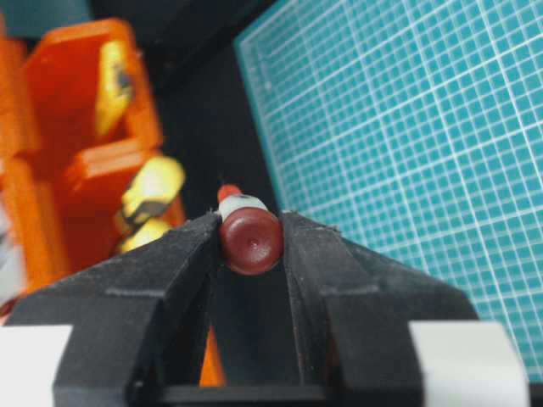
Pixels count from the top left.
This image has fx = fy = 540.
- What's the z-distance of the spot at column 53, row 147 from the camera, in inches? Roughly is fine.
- It's 18 inches away.
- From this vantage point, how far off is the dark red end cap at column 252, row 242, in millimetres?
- The depth is 147 millimetres.
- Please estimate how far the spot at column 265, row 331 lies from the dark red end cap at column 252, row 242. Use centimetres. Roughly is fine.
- Approximately 43 centimetres.
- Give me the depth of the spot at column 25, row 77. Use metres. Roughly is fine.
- The camera is 0.43 metres from the spot at column 25, row 77.
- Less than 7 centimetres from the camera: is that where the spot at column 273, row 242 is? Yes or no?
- No.
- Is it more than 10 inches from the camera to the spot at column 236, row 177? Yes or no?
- Yes.
